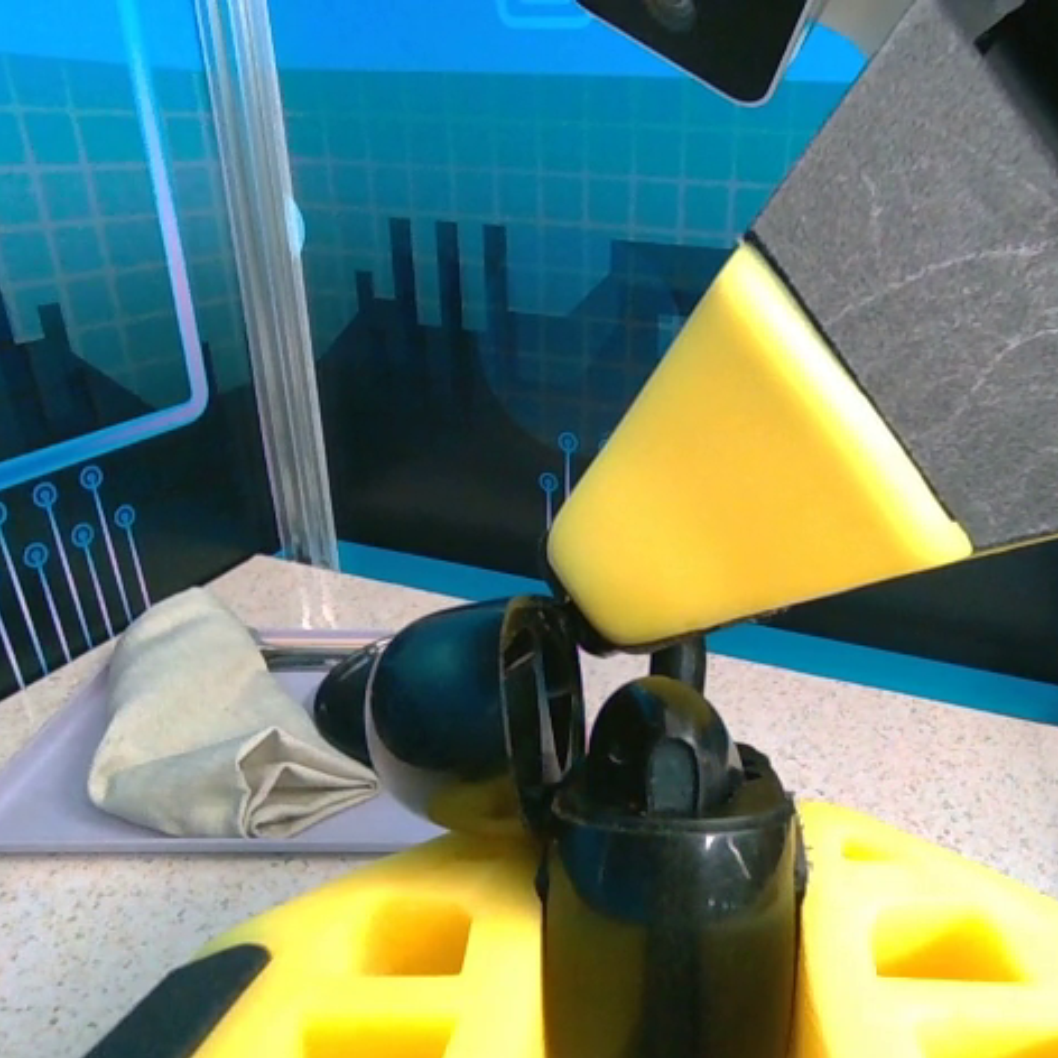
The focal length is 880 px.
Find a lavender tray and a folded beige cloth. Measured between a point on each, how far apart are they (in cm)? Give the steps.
Lavender tray: at (34, 821), depth ≈ 48.9 cm
Folded beige cloth: at (191, 738), depth ≈ 52.8 cm
Offset in the image plane ≈ 7.9 cm
Depth offset = 52.8 − 48.9 = 3.9 cm
Straight-line distance = √(offset in the image plane² + depth offset²) = √(7.9² + 3.9²) = 8.8 cm
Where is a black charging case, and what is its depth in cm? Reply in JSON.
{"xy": [671, 864], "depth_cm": 6.1}
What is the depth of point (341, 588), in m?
0.755
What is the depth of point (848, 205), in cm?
8.0
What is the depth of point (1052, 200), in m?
0.083
